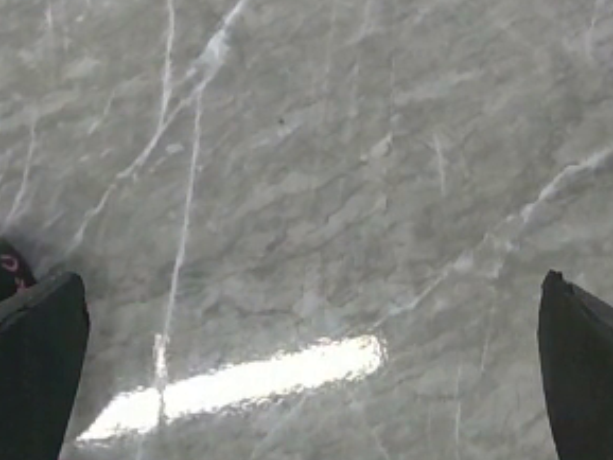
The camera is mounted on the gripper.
Prompt: I want the one farther from the camera, the surface at (529, 372) or the surface at (384, 5). Format: JSON
Response: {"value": "surface at (384, 5)"}

Prompt: Please report the distance between the lens and the surface at (64, 384). Give it in millimetres. Format: JSON
Response: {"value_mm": 141}

Prompt: Along the viewing direction, how far away is the surface at (457, 393), in millimetres? Format: JSON
Response: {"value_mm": 350}

Prompt: Checking: how far is the surface at (198, 109) from my camera right now, in millimetres? Format: JSON
Response: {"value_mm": 418}

